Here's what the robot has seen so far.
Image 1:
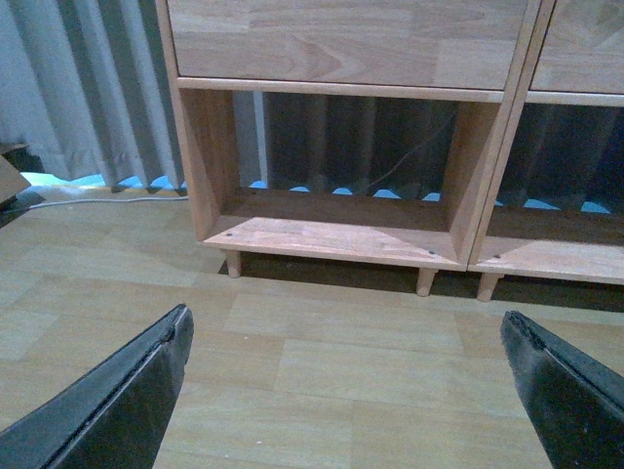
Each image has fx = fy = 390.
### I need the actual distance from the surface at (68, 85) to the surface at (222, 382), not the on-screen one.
Somewhere around 106.7 cm.

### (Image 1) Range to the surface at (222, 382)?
The surface at (222, 382) sits about 73.5 cm away.

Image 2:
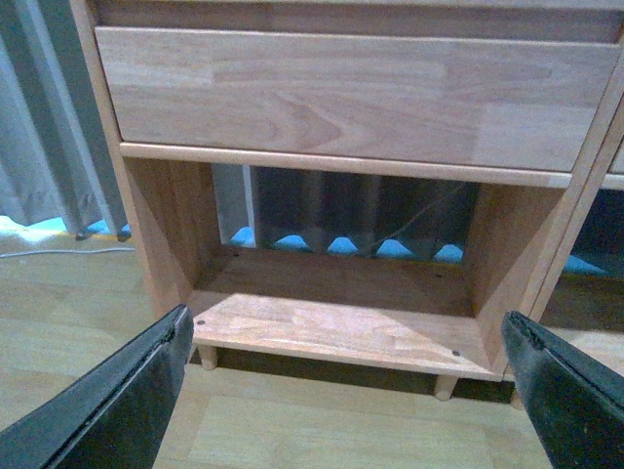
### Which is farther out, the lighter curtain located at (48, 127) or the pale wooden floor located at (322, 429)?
I think the lighter curtain.

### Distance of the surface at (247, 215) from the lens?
I'd estimate 93.5 cm.

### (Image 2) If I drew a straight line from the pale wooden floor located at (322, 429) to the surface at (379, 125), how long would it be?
52.8 cm

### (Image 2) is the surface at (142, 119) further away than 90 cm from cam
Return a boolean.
False

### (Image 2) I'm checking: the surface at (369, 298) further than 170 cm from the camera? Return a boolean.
False

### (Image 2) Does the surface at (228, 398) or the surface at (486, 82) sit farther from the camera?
I'd go with the surface at (228, 398).

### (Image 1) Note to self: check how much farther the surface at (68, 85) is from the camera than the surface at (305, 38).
Estimated 58.4 cm.

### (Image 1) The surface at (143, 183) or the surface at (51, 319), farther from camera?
That's the surface at (143, 183).

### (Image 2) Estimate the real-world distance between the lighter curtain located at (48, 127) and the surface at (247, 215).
About 56.0 cm apart.

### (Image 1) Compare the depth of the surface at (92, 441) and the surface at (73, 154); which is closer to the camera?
The surface at (92, 441) is closer.

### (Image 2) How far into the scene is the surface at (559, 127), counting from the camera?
Looks like 40.7 cm.

